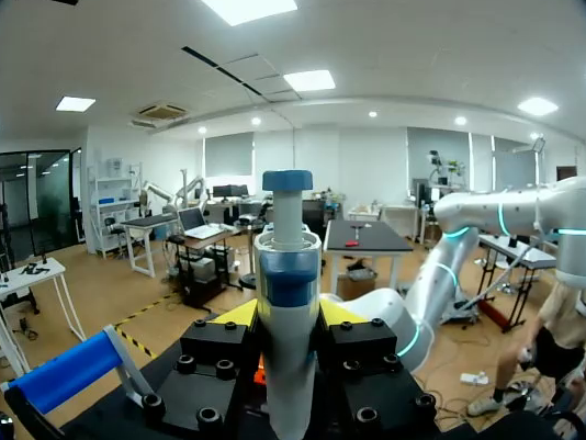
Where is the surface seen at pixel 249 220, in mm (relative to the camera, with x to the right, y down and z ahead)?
(-493, 1, 2636)

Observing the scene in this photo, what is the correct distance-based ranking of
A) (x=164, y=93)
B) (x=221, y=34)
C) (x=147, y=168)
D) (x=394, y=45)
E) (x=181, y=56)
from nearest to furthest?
(x=221, y=34) < (x=394, y=45) < (x=181, y=56) < (x=164, y=93) < (x=147, y=168)

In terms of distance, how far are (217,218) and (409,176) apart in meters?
4.527

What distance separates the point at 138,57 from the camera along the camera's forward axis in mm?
1543

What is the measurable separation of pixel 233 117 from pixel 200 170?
236.7 cm

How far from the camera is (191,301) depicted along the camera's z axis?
2279mm

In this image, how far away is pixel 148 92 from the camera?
8.101ft

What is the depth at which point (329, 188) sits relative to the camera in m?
5.066

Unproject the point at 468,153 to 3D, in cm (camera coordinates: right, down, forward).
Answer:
(406.5, -151.4, 411.8)

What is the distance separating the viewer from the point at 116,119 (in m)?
3.138

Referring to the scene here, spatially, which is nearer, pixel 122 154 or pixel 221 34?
pixel 221 34

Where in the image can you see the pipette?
[288, 292]

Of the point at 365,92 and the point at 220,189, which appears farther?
the point at 220,189

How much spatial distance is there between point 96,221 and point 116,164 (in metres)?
1.210

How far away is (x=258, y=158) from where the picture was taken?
548.8 cm

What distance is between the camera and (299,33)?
161.0 cm

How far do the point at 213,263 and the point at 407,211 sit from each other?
3989 millimetres

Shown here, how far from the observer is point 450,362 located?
3.988ft
